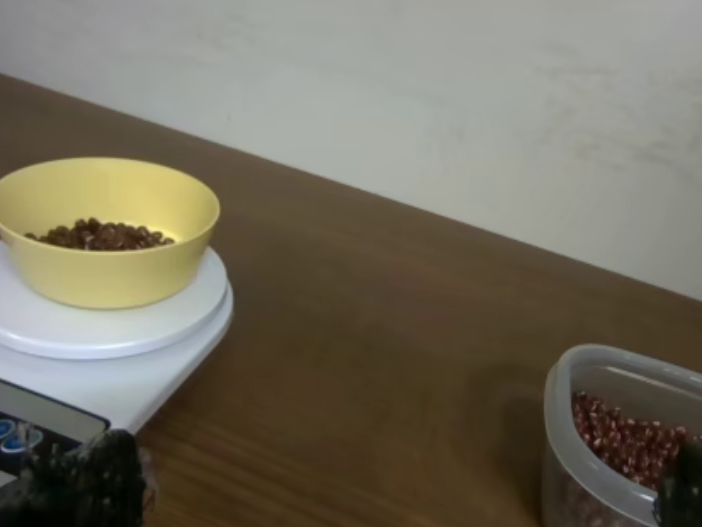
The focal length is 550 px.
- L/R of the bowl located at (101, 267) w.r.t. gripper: left
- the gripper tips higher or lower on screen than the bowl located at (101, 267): lower
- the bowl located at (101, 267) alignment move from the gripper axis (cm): left: 15.9, then down: 4.8
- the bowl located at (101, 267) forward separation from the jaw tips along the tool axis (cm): 18.1
